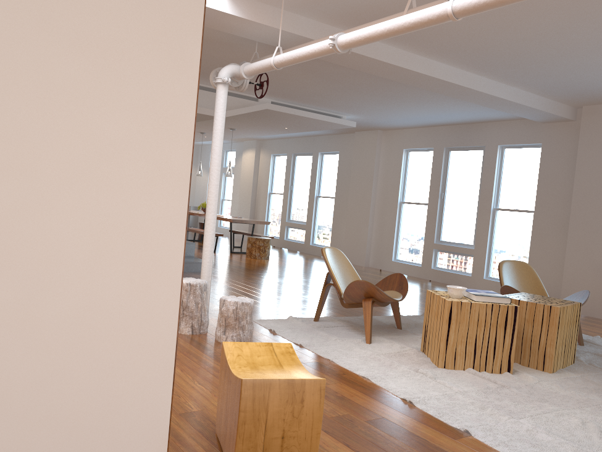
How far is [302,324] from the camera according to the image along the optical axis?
505cm

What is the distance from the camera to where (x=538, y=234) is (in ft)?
26.4

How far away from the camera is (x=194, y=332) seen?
14.3ft

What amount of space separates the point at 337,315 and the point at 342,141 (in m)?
6.76

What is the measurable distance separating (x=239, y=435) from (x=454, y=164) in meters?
8.11

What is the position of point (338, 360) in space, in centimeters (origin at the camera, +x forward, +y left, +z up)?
(400, -27, -98)

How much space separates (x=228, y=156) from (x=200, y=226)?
363 cm

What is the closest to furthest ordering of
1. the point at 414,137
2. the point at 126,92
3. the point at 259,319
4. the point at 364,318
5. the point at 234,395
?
the point at 126,92 → the point at 234,395 → the point at 364,318 → the point at 259,319 → the point at 414,137

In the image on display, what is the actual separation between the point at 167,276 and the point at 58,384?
347mm

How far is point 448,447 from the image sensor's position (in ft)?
8.80

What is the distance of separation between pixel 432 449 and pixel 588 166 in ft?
19.7

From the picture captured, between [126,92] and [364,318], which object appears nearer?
[126,92]

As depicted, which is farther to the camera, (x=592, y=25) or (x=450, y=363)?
(x=592, y=25)

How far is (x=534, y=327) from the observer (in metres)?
4.31

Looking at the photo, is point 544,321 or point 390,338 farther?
point 390,338

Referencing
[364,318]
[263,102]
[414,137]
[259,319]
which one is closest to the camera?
[364,318]

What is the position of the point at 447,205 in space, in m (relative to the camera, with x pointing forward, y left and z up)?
(9.52, -2.55, 0.35)

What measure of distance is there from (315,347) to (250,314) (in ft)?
1.88

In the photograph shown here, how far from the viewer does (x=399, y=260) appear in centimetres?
1037

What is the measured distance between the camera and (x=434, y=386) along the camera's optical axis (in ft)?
11.8

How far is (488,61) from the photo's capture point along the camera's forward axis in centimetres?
581

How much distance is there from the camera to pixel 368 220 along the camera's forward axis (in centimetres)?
1086

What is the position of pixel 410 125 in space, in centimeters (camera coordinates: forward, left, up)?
(983, -197, 180)
